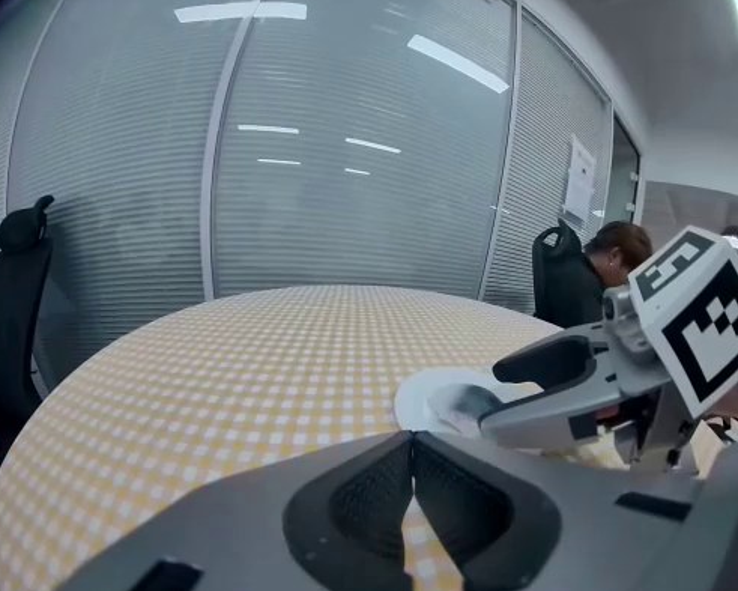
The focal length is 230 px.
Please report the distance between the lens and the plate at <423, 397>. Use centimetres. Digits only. 20.9
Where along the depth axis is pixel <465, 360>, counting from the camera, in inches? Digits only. 12.1
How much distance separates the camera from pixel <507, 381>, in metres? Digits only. 0.188
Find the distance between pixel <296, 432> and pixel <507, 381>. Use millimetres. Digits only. 203
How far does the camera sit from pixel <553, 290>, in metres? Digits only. 0.614
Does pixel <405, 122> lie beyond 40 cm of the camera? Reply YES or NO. YES.
